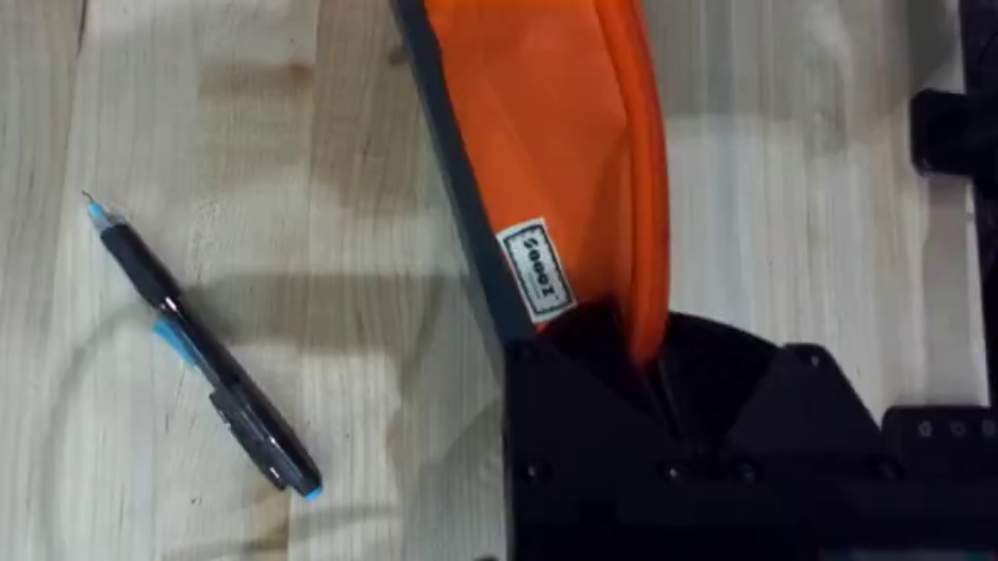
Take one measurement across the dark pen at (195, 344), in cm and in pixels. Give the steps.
Real span ≈ 14.6 cm
Edge pixels: (88, 203), (312, 497)
Apparent span = √((312 - 88)² + (497 - 203)²) = 370 px
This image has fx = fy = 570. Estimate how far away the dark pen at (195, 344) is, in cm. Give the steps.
Distance from the camera = focal length × real span / apparent span = 570 × 14.6 / 370 = 22.5 cm
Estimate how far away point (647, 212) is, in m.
0.17
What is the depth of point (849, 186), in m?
0.30
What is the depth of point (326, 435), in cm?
23.4
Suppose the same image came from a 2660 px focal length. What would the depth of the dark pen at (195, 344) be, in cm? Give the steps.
Distance from the camera = focal length × real span / apparent span = 2660 × 14.6 / 370 = 105.0 cm
